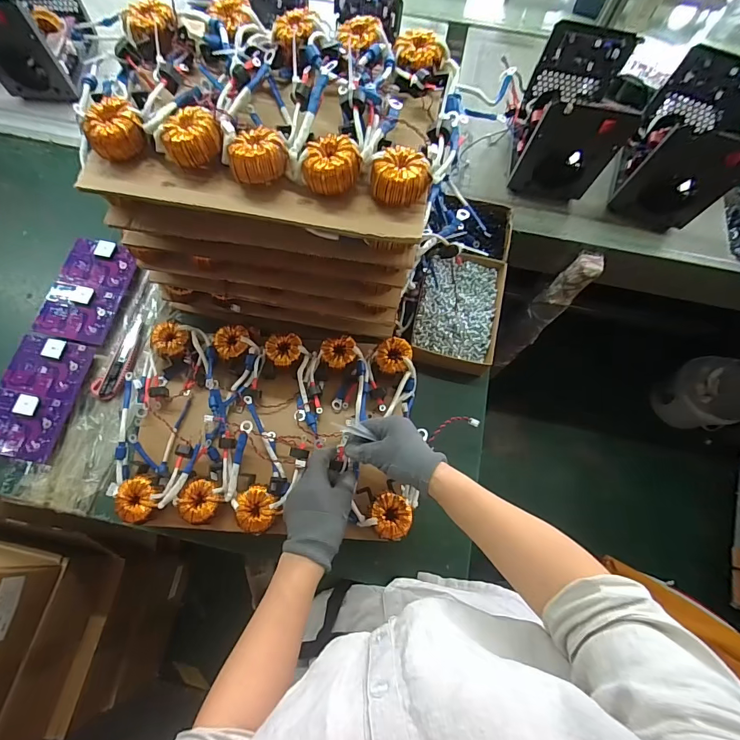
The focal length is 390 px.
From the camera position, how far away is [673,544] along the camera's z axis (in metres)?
1.364

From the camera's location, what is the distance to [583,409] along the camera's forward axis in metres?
1.431

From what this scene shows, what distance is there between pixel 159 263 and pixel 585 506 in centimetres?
147.6

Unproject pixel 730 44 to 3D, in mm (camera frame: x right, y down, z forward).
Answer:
(911, -825, 1140)

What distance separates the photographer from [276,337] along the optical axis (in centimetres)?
61.1

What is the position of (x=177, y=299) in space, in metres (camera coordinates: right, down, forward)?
(-0.321, -0.114, 0.634)

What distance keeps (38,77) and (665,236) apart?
4.322 ft

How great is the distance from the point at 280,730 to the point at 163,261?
570mm

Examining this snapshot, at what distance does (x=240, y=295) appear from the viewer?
2.020ft

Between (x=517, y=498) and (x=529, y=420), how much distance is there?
27.2 centimetres

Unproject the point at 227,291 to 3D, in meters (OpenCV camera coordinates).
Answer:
(-0.228, -0.121, 0.611)

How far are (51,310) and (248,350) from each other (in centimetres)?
36.8

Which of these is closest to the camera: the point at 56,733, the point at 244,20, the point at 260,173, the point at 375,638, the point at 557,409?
the point at 375,638

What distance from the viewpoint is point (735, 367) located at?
127.4 centimetres

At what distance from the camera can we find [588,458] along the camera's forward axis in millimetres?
1424

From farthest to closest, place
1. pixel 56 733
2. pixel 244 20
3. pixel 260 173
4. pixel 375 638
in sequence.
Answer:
pixel 56 733 → pixel 244 20 → pixel 260 173 → pixel 375 638

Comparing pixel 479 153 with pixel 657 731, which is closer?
pixel 657 731

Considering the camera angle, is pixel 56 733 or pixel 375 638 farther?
pixel 56 733

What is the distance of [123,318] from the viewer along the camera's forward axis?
671mm

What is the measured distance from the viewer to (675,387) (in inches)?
55.04

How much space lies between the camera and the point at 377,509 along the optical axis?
529 millimetres

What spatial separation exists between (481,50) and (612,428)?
1.215 metres

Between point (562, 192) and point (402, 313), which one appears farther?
point (562, 192)
